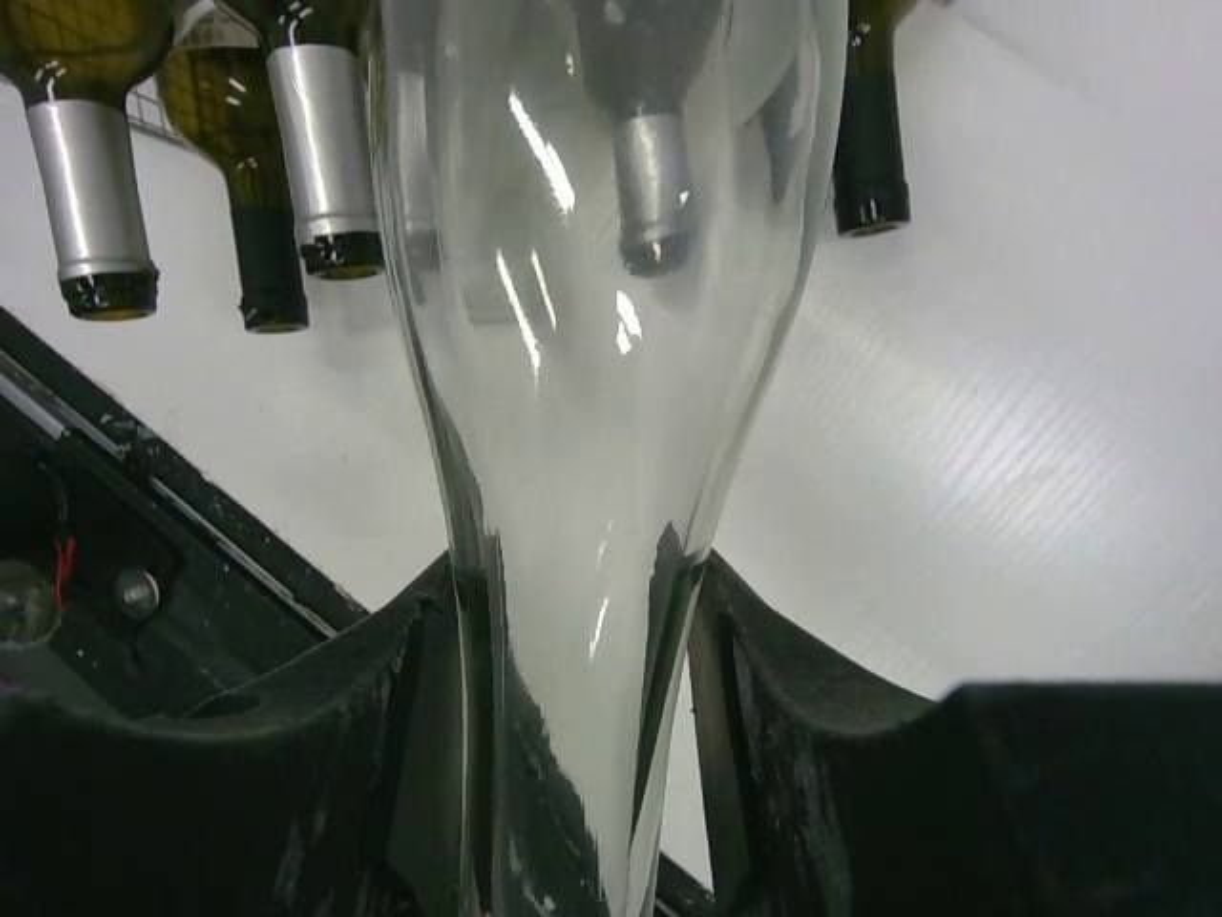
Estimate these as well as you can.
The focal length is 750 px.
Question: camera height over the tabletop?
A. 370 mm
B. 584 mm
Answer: A.

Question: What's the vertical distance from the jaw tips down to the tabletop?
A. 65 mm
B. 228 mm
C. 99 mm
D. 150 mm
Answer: B.

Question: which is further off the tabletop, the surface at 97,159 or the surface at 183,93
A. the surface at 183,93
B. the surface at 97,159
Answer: B.

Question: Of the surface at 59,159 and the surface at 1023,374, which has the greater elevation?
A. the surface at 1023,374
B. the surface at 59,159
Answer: B.

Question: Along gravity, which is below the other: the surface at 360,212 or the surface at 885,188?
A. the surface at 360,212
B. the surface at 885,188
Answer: B.

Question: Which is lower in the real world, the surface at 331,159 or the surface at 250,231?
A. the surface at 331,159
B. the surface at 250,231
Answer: B.

